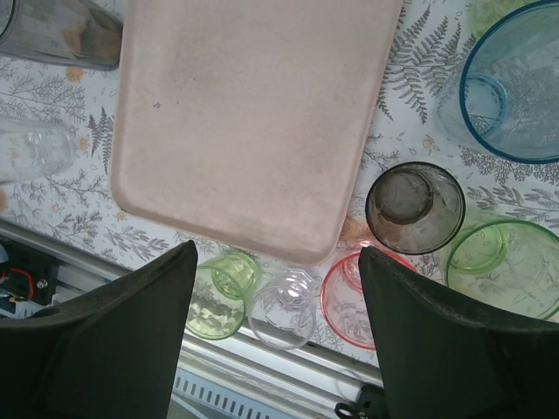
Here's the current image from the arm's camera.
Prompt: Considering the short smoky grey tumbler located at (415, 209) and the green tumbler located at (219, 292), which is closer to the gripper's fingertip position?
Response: The short smoky grey tumbler

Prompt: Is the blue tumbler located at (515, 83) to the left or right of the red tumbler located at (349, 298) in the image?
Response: Right

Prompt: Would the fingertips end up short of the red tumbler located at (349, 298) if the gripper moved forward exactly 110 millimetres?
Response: Nope

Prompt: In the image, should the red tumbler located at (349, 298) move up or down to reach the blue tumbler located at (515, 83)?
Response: Up

